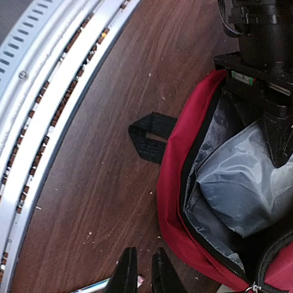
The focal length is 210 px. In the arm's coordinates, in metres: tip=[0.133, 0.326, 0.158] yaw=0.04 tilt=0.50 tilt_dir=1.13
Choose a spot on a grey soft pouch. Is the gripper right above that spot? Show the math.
Grey soft pouch: at (248, 189)
Going straight down, the gripper lands at: (113, 196)
Gap right in the image ~ 0.115 m
Gap up in the image ~ 0.013 m
Image right, in the arm's axes = (cos(yaw), sin(yaw)) = (cos(0.04), sin(0.04)) = (0.999, 0.040)
Image up, in the arm's axes = (-sin(yaw), cos(yaw)) = (-0.040, 0.999)
Move = gap right * image right + gap up * image up = 0.115 * (0.999, 0.040) + 0.013 * (-0.040, 0.999) = (0.114, 0.018) m
Target = tip + move = (0.133, 0.326) + (0.114, 0.018) = (0.247, 0.344) m
Length of the move = sqrt(0.114**2 + 0.018**2) = 0.115 m
Lined up (within 0.02 m)? 0.115 >= 0.02, so no
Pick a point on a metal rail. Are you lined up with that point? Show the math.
Metal rail: at (35, 109)
Going straight down, the gripper lands at: (113, 196)
Gap right in the image ~ -0.091 m
Gap up in the image ~ 0.101 m
Image right, in the arm's axes = (cos(yaw), sin(yaw)) = (cos(0.04), sin(0.04)) = (0.999, 0.040)
Image up, in the arm's axes = (-sin(yaw), cos(yaw)) = (-0.040, 0.999)
Move = gap right * image right + gap up * image up = -0.091 * (0.999, 0.040) + 0.101 * (-0.040, 0.999) = (-0.095, 0.097) m
Target = tip + move = (0.133, 0.326) + (-0.095, 0.097) = (0.038, 0.423) m
Length of the move = sqrt((-0.095)**2 + 0.097**2) = 0.136 m
Lined up (within 0.02 m)? 0.136 >= 0.02, so no
